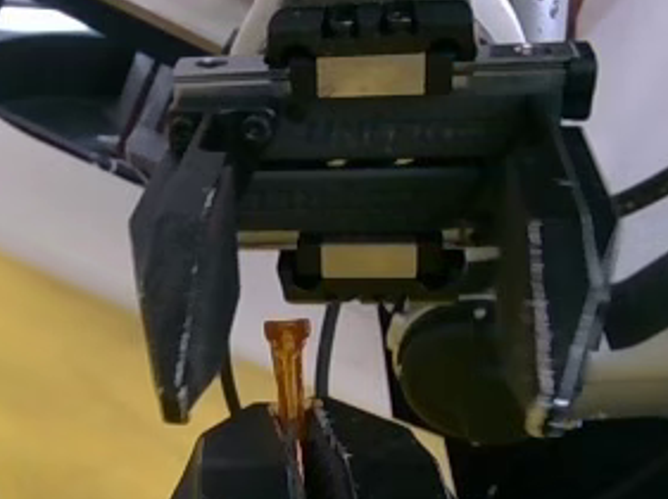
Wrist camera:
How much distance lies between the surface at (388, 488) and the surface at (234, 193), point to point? 9.4 centimeters
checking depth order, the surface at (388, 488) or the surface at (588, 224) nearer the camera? the surface at (388, 488)
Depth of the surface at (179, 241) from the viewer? 13.8 centimeters
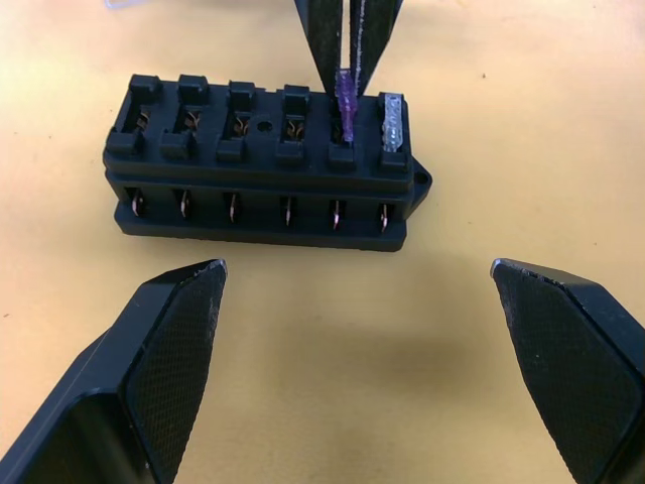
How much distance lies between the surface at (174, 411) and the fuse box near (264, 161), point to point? 6.8 centimeters
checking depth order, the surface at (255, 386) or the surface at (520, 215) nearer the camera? the surface at (255, 386)
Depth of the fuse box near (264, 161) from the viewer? 11.1 centimeters
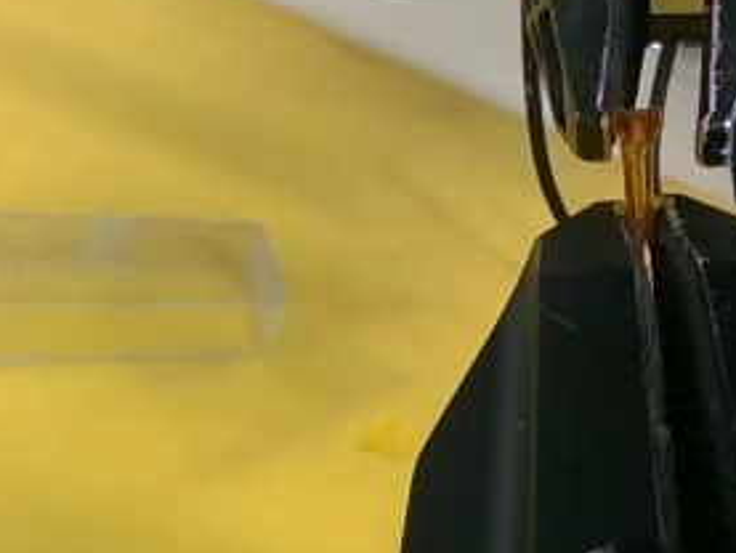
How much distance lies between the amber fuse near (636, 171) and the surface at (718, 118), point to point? 1.0 centimeters
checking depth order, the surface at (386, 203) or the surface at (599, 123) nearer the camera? the surface at (599, 123)
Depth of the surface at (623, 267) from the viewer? 7.8 centimeters
